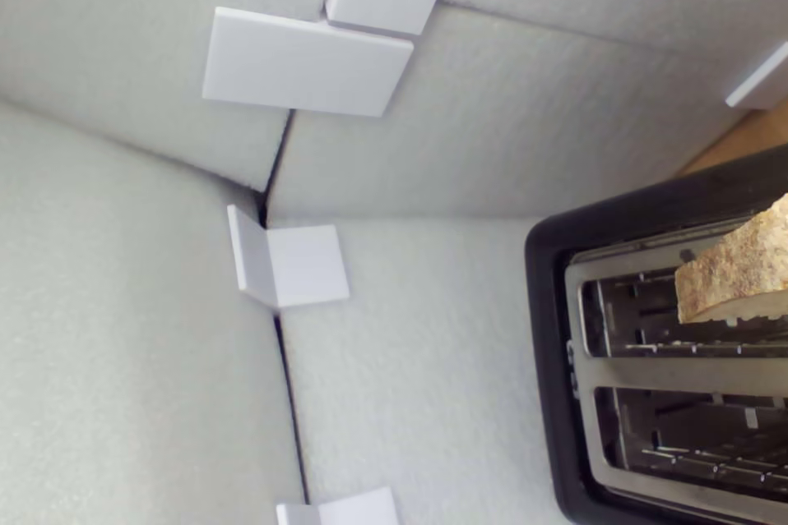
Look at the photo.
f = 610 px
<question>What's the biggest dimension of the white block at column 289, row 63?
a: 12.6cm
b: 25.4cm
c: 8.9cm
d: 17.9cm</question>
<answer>a</answer>
